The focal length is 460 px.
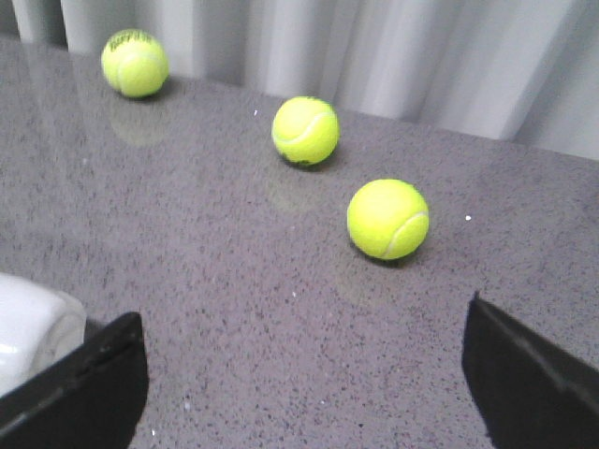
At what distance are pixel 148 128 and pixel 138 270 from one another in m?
0.198

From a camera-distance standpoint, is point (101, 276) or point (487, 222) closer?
point (101, 276)

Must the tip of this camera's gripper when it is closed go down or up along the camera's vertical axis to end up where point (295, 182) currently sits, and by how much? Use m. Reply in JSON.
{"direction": "up", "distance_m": 0.063}

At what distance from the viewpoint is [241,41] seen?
1.942 ft

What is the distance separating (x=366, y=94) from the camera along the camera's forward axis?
59.8 centimetres

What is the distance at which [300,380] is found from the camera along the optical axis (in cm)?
30.2

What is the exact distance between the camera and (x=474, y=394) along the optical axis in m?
0.110

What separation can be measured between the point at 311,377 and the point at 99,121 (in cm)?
35.1

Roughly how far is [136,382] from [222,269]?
0.257m

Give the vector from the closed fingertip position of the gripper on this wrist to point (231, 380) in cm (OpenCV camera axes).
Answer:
(-4.4, 7.4, 17.9)

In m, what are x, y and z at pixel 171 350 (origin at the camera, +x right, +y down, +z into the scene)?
(-0.082, 0.090, 0.306)

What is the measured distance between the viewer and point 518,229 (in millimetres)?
455

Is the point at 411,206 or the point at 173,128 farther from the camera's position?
the point at 173,128

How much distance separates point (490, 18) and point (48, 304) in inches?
20.84

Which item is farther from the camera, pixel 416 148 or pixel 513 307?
pixel 416 148

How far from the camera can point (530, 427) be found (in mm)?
86

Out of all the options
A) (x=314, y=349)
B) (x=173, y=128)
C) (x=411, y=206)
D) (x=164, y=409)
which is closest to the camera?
(x=164, y=409)

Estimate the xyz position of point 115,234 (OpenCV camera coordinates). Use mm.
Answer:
(-146, 17, 374)

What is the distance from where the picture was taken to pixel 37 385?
8.1 cm

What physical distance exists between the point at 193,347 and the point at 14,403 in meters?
0.243

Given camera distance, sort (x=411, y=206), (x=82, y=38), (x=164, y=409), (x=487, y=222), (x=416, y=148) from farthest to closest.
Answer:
1. (x=82, y=38)
2. (x=416, y=148)
3. (x=487, y=222)
4. (x=411, y=206)
5. (x=164, y=409)

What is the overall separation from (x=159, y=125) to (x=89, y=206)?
0.139m

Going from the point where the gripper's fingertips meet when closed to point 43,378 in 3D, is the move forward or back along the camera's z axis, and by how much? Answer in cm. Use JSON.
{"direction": "back", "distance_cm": 3.3}

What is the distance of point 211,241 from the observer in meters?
0.382

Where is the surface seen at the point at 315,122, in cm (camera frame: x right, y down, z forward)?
(1.8, -8.8, 44.0)

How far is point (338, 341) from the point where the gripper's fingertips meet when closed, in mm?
222

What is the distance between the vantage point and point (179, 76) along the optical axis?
585 millimetres
